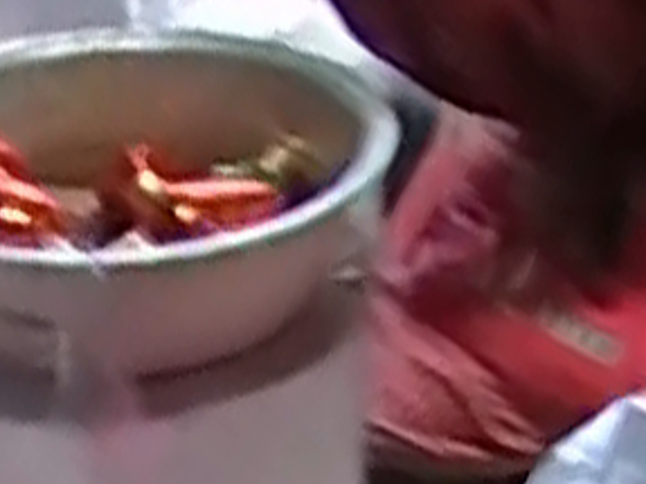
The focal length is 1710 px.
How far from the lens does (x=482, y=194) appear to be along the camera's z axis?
1158 mm

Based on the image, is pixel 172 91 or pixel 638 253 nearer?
pixel 172 91

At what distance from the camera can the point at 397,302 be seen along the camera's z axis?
112.2 centimetres

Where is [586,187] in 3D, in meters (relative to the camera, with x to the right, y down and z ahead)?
(0.163, -0.034, 1.073)

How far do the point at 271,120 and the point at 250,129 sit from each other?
1.6cm

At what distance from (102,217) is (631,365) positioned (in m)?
0.334

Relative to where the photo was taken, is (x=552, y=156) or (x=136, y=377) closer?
(x=136, y=377)

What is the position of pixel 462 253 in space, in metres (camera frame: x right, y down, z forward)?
(0.087, 0.007, 1.080)

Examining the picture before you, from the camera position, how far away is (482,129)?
1.101 metres

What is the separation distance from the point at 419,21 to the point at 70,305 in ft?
1.019

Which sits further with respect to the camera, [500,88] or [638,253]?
[638,253]

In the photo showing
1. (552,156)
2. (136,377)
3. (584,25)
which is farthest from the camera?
(552,156)

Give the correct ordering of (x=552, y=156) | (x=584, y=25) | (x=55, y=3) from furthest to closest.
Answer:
(x=55, y=3)
(x=552, y=156)
(x=584, y=25)

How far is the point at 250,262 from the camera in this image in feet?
2.666

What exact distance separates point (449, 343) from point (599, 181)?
0.139m

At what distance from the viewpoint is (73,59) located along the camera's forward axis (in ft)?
3.383

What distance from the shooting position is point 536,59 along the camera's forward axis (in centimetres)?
96.0

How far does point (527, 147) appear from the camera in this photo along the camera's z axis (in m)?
1.060

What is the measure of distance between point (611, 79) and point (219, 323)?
10.44 inches

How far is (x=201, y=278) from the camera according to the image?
31.72 inches

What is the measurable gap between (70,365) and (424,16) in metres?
0.312

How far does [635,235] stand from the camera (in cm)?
110.5

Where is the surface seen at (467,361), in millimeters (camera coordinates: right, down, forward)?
(90, 75, 1085)
